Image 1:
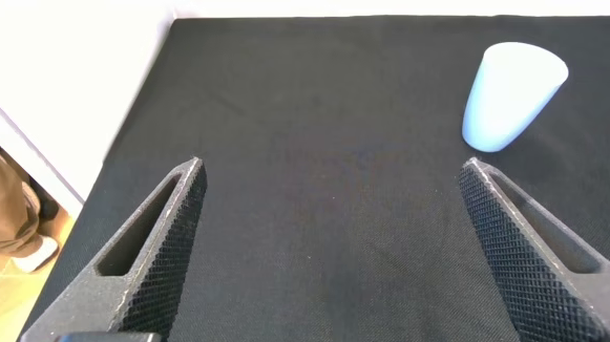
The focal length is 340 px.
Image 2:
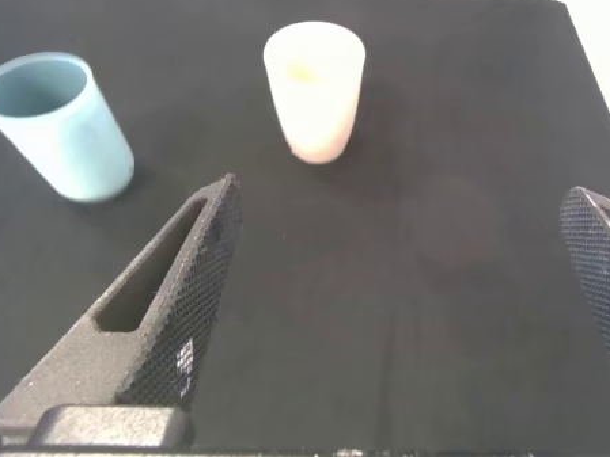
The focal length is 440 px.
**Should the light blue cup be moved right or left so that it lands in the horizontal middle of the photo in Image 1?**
left

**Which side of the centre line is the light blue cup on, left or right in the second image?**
left

